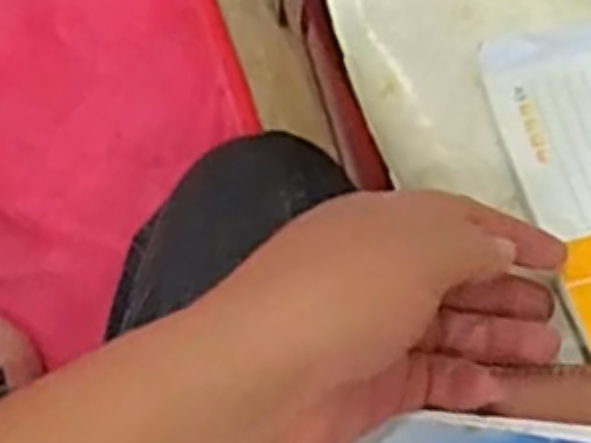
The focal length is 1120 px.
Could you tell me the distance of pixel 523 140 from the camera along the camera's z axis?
45.6 centimetres

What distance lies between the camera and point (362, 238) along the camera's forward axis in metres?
0.347

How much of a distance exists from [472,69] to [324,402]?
0.191 metres

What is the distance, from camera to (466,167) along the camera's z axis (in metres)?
0.462

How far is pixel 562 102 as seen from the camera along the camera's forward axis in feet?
1.514

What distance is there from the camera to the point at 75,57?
107.5 cm

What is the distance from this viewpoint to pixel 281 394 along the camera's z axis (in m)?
0.320

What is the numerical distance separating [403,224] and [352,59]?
0.133 meters

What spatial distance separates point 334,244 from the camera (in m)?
0.340

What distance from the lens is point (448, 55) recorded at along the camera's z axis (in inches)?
18.56

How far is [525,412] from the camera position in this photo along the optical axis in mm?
408

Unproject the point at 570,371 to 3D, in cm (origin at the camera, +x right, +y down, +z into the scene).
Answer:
(10.3, 5.6, 42.0)

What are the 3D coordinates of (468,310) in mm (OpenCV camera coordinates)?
(66, 34, 427)

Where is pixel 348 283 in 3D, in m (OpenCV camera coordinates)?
(0.016, 0.018, 0.332)
